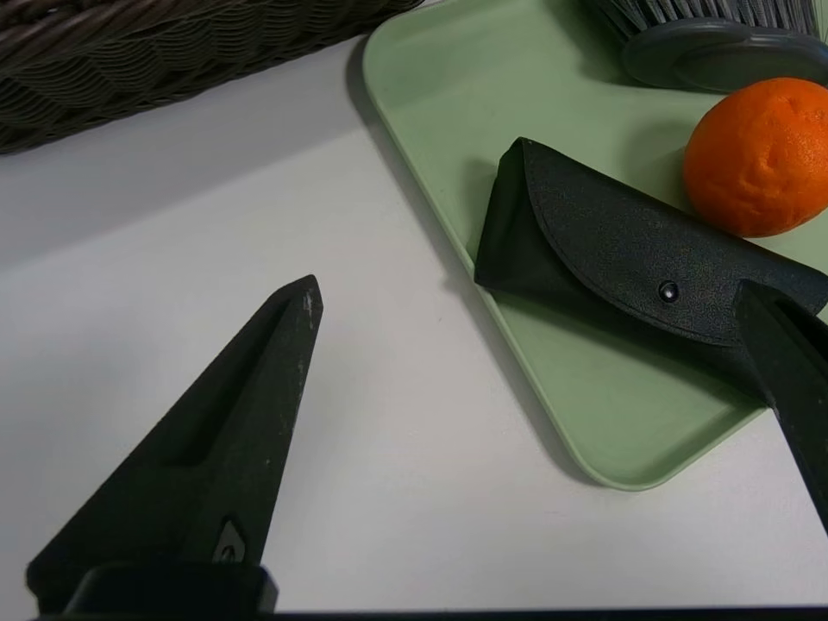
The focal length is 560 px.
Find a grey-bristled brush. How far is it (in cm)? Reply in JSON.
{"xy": [711, 47], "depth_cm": 28.8}
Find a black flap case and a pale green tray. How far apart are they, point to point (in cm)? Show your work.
Black flap case: pixel (625, 250), depth ≈ 24.9 cm
Pale green tray: pixel (625, 415), depth ≈ 27.3 cm
Offset across the image ≈ 7.8 cm
Depth offset = 27.3 − 24.9 = 2.4 cm
Total distance = √(offset across the image² + depth offset²) = √(7.8² + 2.4²) = 8.2 cm
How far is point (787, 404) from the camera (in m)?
0.105
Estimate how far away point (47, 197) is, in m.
0.247
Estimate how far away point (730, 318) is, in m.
0.253
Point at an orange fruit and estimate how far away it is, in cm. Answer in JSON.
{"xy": [768, 156], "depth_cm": 24.6}
